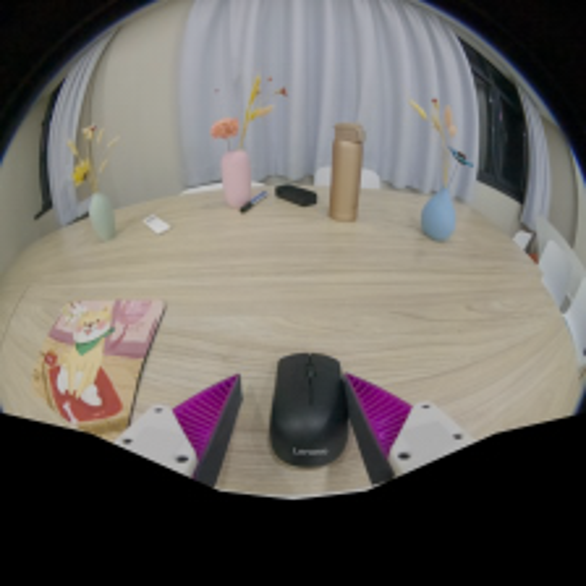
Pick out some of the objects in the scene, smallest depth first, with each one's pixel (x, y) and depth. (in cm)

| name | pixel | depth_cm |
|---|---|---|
| brown tumbler bottle | [349, 142] | 36.4 |
| orange flower | [221, 129] | 38.1 |
| blue vase | [438, 218] | 39.6 |
| pink vase | [236, 168] | 46.8 |
| small white box | [155, 223] | 47.6 |
| white chair | [323, 176] | 97.4 |

